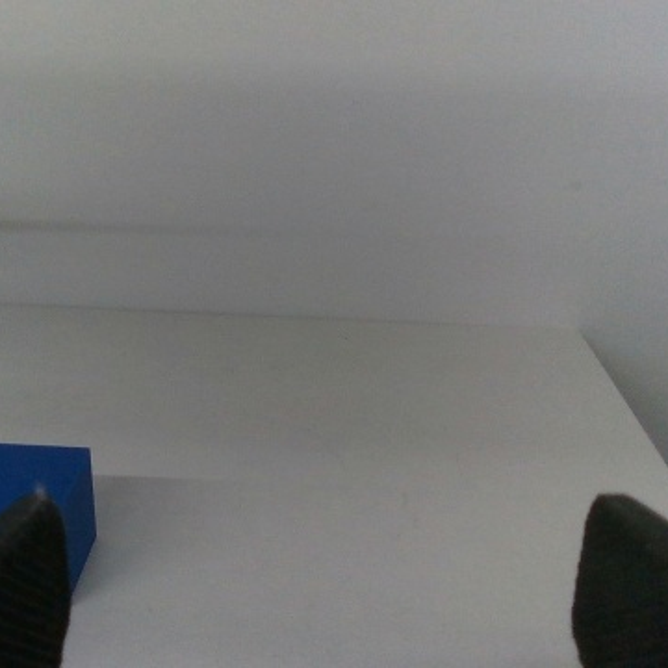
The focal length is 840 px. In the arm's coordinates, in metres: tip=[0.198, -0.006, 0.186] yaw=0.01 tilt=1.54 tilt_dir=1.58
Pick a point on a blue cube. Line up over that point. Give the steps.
Blue cube: pixel (8, 470)
Going straight down, the gripper lands: below the image
Error right in the image ≈ -0.123 m
Error up in the image ≈ 0.222 m
Image right, in the arm's axes = (cos(yaw), sin(yaw)) = (cos(0.01), sin(0.01)) = (1.000, 0.010)
Image up, in the arm's axes = (-sin(yaw), cos(yaw)) = (-0.010, 1.000)
Move = error right · image right + error up · image up = -0.123 · (1.000, 0.010) + 0.222 · (-0.010, 1.000) = (-0.125, 0.221) m
New position = tip + move = (0.198, -0.006) + (-0.125, 0.221) = (0.073, 0.215) m
Length of the move = √((-0.125)² + 0.221²) = 0.254 m
Lined up already (within 0.02 m)? 0.254 ≥ 0.02, so no
